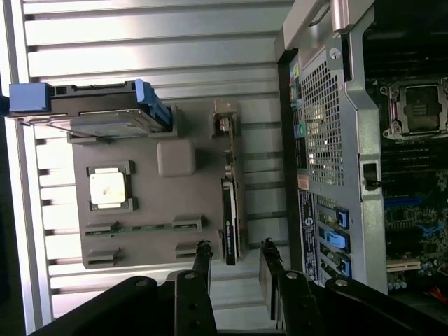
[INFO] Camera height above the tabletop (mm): 364
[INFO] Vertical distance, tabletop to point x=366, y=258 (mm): 167
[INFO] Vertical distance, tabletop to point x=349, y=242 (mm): 146
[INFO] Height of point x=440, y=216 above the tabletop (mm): 18
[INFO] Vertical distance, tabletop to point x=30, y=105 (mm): 161
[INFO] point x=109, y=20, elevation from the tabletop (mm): 0
